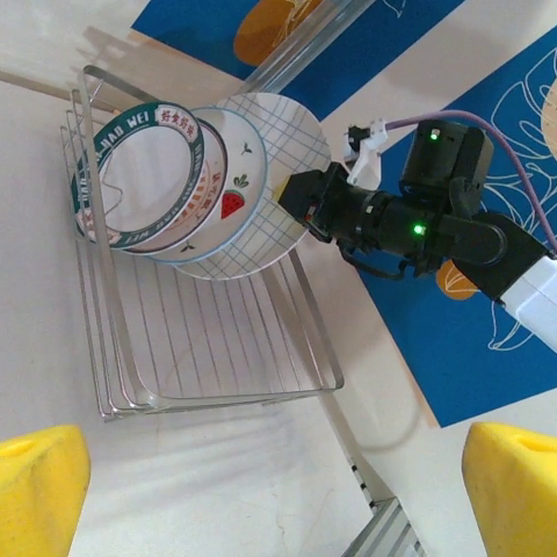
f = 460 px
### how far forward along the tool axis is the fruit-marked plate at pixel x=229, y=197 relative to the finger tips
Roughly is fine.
Projected onto the approach axis, the distance from the fingertips to the fruit-marked plate at pixel x=229, y=197 comes to 0.44 m.

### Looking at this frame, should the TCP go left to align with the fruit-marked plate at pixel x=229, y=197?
yes

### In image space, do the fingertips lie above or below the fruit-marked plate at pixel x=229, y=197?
The fingertips appear below the fruit-marked plate at pixel x=229, y=197 in the picture.

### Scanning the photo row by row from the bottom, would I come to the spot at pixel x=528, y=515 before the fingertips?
Yes.

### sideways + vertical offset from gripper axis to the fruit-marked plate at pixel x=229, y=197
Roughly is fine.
The in-plane displacement from the gripper axis to the fruit-marked plate at pixel x=229, y=197 amounts to 0.05 m to the left and 0.07 m down.

